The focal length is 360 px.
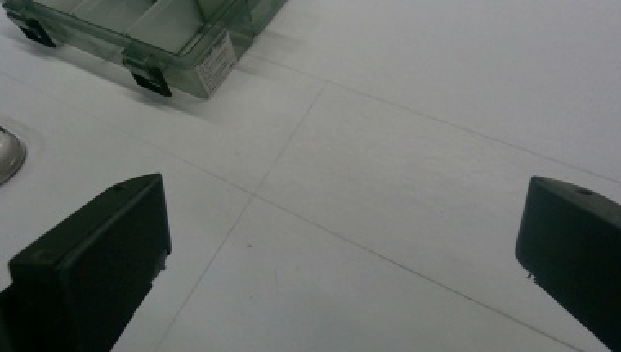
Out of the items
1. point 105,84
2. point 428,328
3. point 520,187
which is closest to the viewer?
point 428,328

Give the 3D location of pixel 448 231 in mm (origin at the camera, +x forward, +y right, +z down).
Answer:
(185, 72, 29)

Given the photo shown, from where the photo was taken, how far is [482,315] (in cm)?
16.5

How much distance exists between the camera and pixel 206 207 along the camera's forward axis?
0.200m

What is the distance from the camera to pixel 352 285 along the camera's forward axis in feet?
0.575

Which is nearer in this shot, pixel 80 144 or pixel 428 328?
pixel 428 328

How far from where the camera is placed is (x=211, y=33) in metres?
0.208

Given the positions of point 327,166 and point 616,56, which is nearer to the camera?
point 327,166

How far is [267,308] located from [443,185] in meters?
0.114

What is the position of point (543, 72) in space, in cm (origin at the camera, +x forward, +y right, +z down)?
(22.8, 15.1, -6.7)

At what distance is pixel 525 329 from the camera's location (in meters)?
0.162

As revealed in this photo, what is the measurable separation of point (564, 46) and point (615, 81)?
3.7cm

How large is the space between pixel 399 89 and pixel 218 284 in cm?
16.0

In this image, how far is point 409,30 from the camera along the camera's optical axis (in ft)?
0.832

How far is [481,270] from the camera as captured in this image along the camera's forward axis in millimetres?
174

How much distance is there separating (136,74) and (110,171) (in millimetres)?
65

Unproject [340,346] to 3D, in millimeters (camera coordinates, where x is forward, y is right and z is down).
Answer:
(163, 14, 78)

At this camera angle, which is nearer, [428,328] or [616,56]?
[428,328]

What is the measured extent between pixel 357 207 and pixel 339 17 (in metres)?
0.154

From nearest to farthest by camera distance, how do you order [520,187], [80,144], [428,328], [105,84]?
1. [428,328]
2. [520,187]
3. [80,144]
4. [105,84]

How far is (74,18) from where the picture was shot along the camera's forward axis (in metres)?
0.224

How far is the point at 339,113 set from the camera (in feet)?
0.734

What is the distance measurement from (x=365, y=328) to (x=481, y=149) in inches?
4.71
